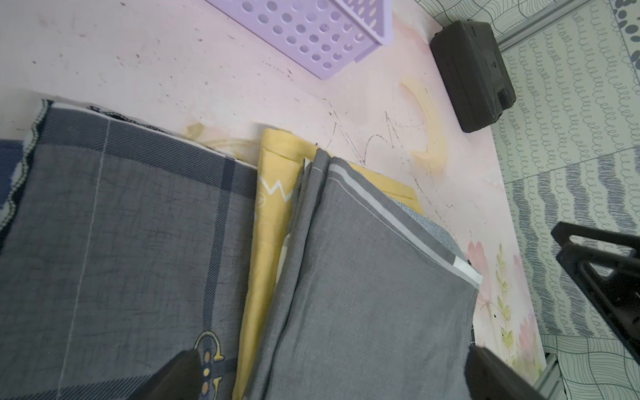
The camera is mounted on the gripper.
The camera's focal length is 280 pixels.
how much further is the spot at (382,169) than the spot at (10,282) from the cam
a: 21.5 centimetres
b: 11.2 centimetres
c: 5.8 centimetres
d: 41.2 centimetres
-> a: 21.5 centimetres
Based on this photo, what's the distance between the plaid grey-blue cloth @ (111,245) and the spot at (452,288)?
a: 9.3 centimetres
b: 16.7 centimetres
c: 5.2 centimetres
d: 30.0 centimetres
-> d: 30.0 centimetres
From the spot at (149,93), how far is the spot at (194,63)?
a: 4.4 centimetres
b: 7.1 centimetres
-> a: 4.4 centimetres
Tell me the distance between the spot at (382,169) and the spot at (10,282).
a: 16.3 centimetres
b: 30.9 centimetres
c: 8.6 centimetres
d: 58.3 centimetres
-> b: 30.9 centimetres
